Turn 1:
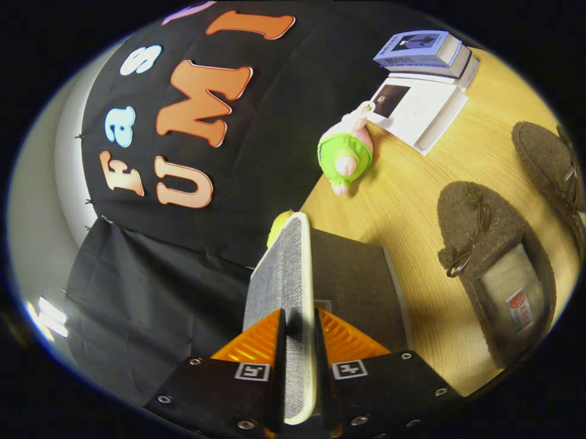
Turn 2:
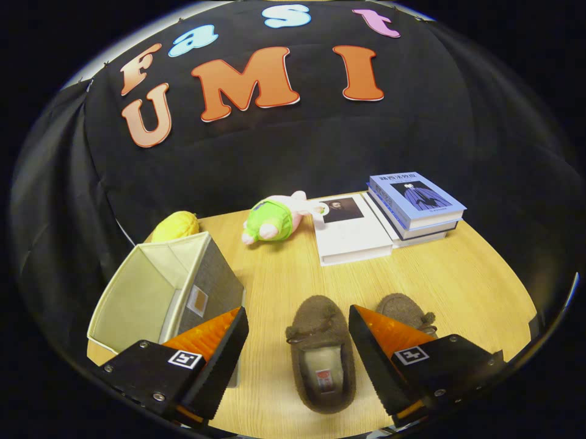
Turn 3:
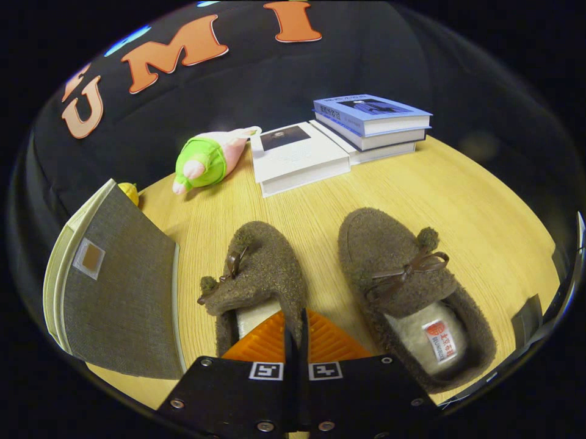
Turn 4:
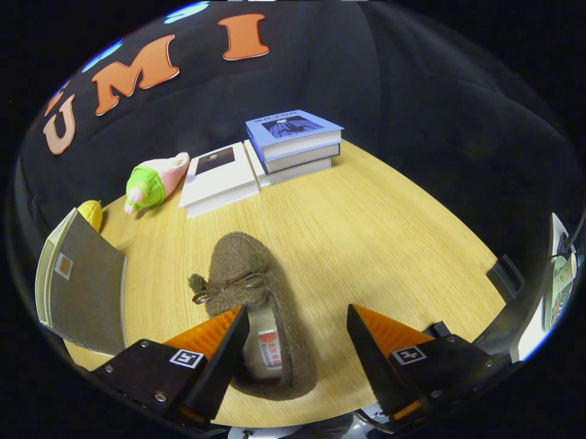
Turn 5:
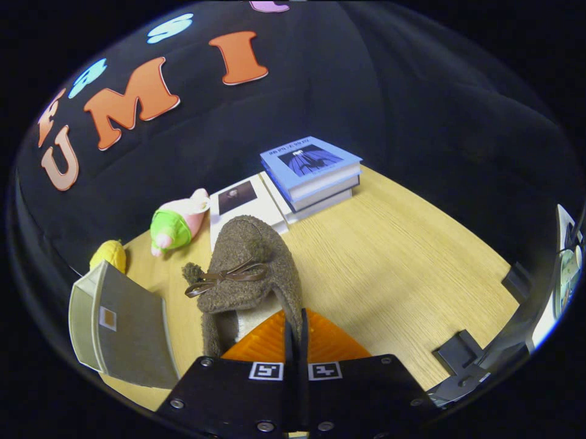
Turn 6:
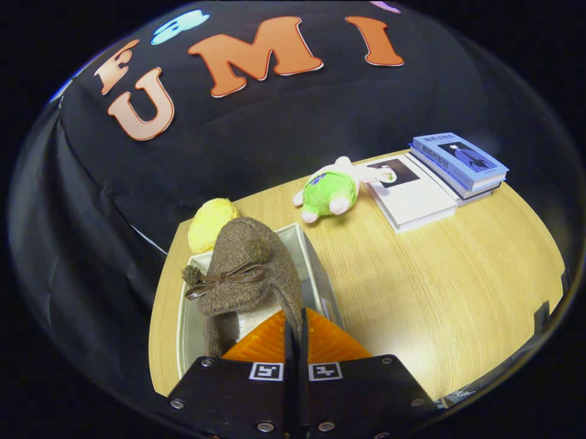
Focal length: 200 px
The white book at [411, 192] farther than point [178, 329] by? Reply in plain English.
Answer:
Roughly 22.0 centimetres.
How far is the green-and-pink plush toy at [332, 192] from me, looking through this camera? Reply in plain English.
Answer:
It's about 39.8 centimetres away.
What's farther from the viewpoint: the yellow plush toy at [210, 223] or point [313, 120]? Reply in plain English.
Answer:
The more distant is point [313, 120].
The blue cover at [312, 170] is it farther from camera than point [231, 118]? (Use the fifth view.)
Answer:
No.
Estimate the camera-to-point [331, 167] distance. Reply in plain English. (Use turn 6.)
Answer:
Point [331, 167] sits about 42.5 centimetres away.
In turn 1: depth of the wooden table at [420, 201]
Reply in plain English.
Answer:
The depth is 26.3 centimetres.
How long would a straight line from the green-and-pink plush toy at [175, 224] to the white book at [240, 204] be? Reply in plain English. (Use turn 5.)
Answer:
Close to 16.9 centimetres.
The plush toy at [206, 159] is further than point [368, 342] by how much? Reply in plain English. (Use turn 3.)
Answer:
Estimated 18.6 centimetres.
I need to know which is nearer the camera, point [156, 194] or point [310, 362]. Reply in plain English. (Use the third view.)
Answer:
Looks like point [310, 362].
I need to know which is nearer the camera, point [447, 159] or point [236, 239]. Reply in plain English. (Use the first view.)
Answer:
Point [447, 159] sits closer.
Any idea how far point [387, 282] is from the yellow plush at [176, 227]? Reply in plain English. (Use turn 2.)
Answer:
I get 57.0 centimetres.
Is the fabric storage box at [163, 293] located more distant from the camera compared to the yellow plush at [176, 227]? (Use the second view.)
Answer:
No.
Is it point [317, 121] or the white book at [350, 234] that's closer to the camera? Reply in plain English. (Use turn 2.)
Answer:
The white book at [350, 234] is nearer.
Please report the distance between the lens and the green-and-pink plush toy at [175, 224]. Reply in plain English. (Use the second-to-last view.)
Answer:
Roughly 40.3 centimetres.
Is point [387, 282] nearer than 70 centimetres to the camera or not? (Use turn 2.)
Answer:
Yes.
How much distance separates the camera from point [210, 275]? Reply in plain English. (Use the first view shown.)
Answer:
100.4 centimetres, roughly.
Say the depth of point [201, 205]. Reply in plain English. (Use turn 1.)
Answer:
92.3 centimetres or so.
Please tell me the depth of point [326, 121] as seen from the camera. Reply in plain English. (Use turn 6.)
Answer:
Point [326, 121] sits about 60.5 centimetres away.
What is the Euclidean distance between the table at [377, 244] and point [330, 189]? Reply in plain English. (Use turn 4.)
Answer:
Roughly 15.2 centimetres.
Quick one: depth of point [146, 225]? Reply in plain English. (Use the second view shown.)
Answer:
Point [146, 225] sits about 87.8 centimetres away.
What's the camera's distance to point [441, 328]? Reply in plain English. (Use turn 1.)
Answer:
Somewhere near 15.4 centimetres.
